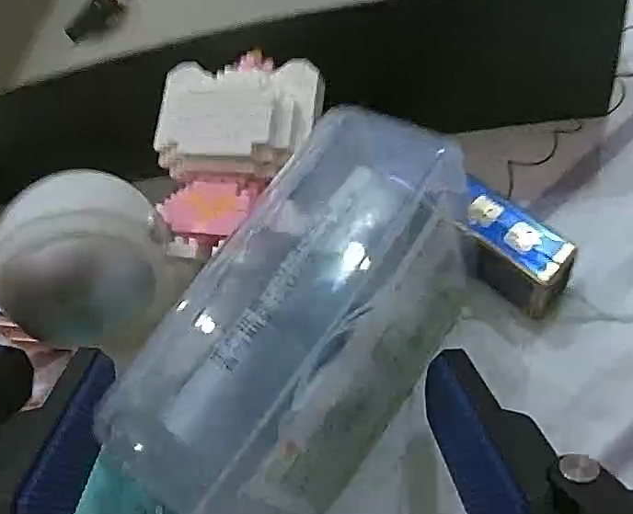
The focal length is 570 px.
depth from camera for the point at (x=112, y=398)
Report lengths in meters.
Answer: about 0.097 m
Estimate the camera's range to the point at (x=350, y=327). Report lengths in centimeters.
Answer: about 10.2 cm
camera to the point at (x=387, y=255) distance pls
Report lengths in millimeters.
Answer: about 102 mm
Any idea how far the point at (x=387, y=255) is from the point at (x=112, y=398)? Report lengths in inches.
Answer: about 2.2 in
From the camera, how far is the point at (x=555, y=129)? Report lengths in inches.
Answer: about 6.8 in
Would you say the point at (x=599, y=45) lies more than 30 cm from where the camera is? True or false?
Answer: false
